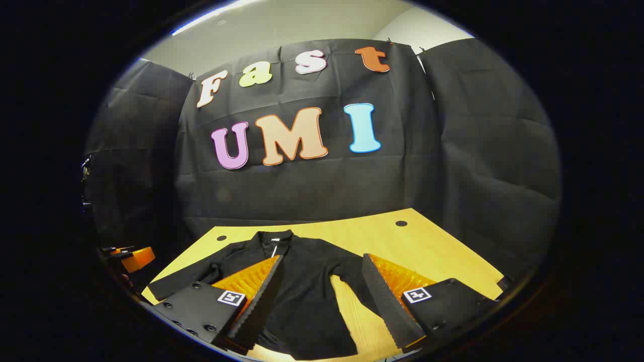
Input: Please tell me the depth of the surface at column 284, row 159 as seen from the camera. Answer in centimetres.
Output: 82.6
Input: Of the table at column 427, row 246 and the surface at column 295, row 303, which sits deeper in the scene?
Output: table at column 427, row 246
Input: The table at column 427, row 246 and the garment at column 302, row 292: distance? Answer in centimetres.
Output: 41.5
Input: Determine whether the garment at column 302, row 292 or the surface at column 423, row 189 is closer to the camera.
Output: garment at column 302, row 292
